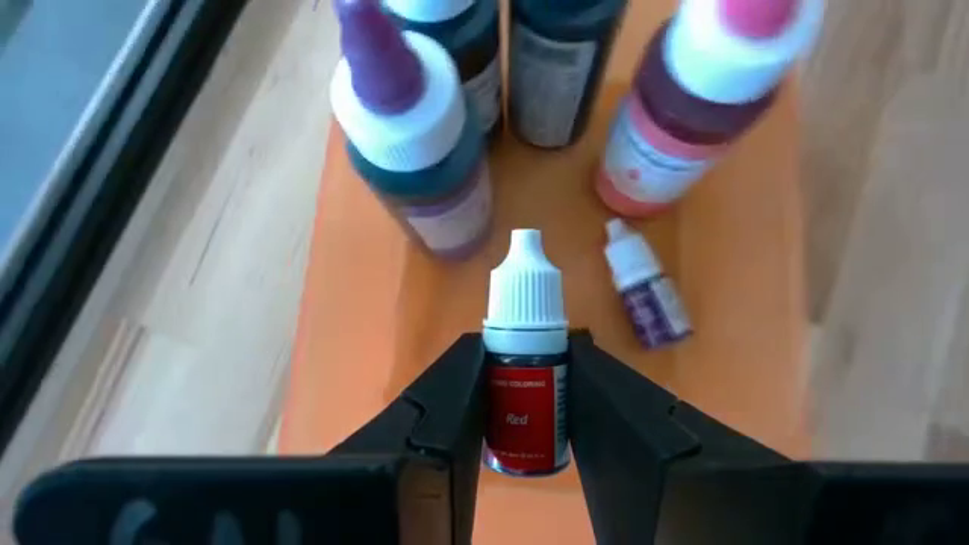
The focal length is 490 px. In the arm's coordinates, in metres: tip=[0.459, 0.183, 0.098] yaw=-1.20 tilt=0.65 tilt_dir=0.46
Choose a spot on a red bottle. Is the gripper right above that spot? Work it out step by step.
Red bottle: at (521, 395)
Going straight down, the gripper lands at: (533, 361)
Gap right in the picture ≈ -0.003 m
Gap up in the picture ≈ -0.008 m
Picture right, in the arm's axes = (cos(yaw), sin(yaw)) = (cos(-1.20), sin(-1.20)) = (0.362, -0.932)
Picture up, in the arm's axes = (-sin(yaw), cos(yaw)) = (0.932, 0.362)
Move = gap right × picture right + gap up × picture up = -0.003 × (0.362, -0.932) + (-0.008) × (0.932, 0.362) = (-0.009, 0.000) m
Target = tip + move = (0.459, 0.183) + (-0.009, 0.000) = (0.450, 0.183) m
Distance to move = √((-0.009)² + 0.000²) = 0.009 m
Lined up (within 0.02 m)? 0.009 < 0.02, so yes
